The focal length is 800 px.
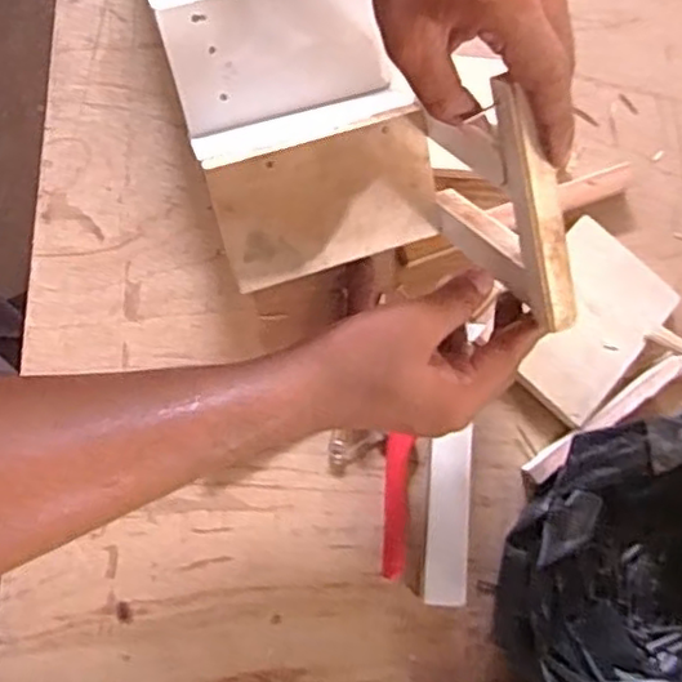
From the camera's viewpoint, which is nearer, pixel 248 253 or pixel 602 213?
pixel 248 253

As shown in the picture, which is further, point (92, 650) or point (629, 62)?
point (629, 62)

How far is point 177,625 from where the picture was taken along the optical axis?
1.756ft

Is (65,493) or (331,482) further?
(331,482)

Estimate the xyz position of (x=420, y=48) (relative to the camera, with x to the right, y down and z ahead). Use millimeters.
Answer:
(38, -139, 361)

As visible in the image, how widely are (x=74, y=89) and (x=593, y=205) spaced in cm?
39.8

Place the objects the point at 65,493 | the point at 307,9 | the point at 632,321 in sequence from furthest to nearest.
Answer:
the point at 632,321 → the point at 307,9 → the point at 65,493

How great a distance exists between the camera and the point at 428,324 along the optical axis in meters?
0.412

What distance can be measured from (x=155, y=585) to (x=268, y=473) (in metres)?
0.099

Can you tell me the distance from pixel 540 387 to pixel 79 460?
320 mm

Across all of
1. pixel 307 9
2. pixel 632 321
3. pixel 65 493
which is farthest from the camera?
pixel 632 321

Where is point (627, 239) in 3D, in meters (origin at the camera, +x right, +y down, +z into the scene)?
(0.214, -0.078, 0.591)

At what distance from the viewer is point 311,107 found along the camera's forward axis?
0.543 metres

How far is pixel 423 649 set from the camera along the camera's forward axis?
0.549 metres

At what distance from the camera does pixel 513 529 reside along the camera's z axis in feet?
1.823

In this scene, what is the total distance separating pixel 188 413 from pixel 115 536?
0.187m

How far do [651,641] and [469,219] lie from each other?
0.993ft

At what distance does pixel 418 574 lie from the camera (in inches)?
21.67

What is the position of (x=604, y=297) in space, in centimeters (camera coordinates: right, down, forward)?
(18.9, -3.3, 57.3)

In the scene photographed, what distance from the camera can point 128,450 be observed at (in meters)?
0.378

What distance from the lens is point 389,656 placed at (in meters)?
0.546

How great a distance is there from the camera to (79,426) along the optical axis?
1.229 ft

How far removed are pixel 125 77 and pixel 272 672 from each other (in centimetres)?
42.5
